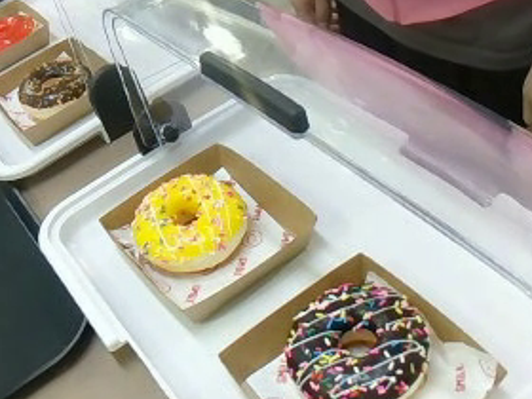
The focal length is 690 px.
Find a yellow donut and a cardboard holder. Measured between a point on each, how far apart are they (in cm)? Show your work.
Yellow donut: at (192, 219), depth ≈ 56.3 cm
Cardboard holder: at (297, 219), depth ≈ 53.7 cm
Gap across the image ≈ 8.2 cm
Depth gap = 56.3 − 53.7 = 2.6 cm
Distance = √(gap across the image² + depth gap²) = √(8.2² + 2.6²) = 8.6 cm
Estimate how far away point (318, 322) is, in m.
0.438
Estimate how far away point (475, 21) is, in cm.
61.8
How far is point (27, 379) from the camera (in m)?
0.514
